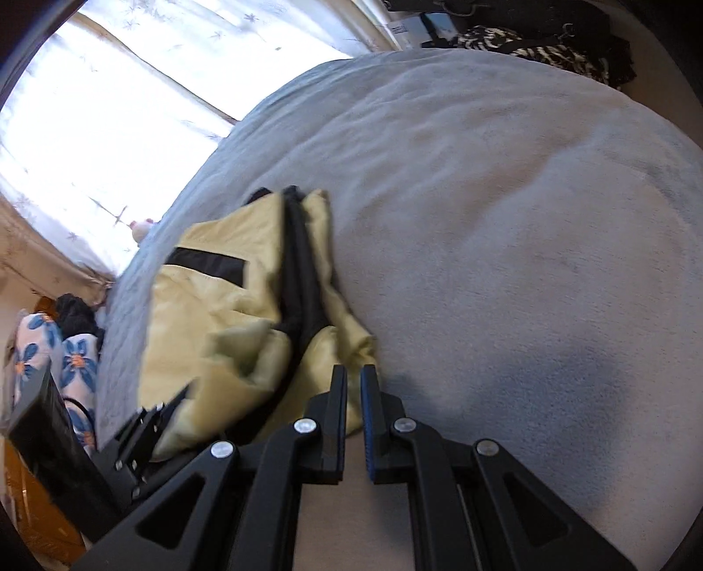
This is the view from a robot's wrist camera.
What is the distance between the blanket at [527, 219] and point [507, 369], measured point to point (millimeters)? 95 mm
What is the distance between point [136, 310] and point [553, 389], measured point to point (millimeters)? 822 mm
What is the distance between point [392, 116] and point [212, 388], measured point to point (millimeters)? 343 mm
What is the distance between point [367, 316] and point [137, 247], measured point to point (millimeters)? 1559 mm
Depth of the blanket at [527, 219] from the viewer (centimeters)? Estimated at 13.8 cm.
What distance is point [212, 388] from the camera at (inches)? 4.6 in.
